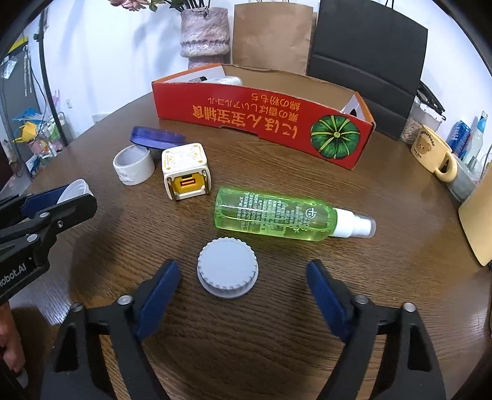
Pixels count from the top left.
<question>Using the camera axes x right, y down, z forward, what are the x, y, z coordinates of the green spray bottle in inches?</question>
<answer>(0.0, 0.0, 4.8)</answer>
